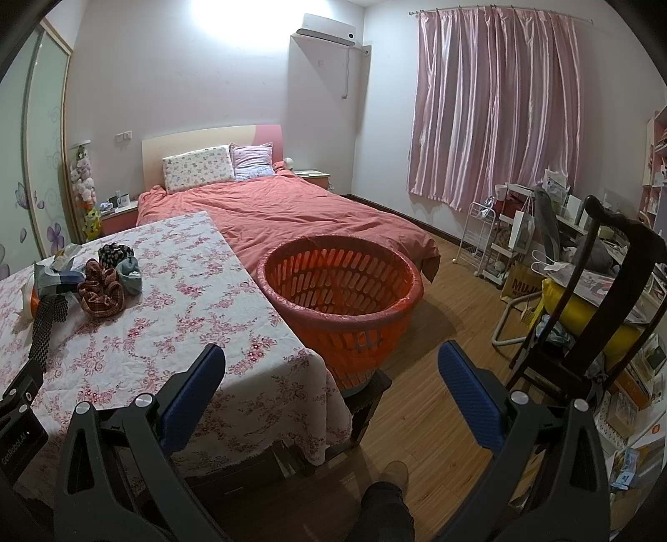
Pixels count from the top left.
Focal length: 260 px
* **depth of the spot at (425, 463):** 68 centimetres
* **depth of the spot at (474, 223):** 210 centimetres
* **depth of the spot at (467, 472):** 62 centimetres
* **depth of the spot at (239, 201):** 164 centimetres
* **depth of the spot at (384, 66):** 233 centimetres
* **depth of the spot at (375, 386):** 53 centimetres
